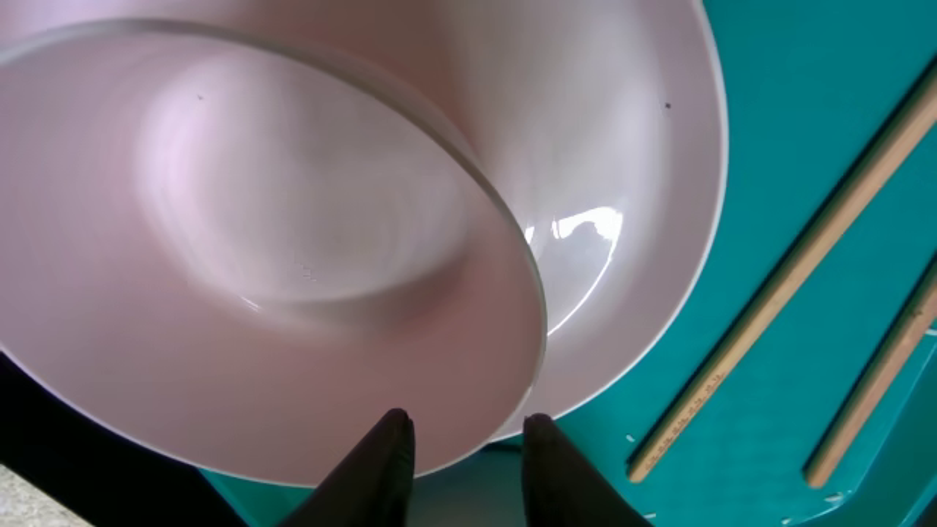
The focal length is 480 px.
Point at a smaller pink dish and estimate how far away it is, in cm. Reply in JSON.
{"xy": [271, 280], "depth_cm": 15.1}
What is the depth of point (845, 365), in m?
0.174
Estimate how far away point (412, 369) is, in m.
0.149
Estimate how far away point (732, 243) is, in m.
0.145
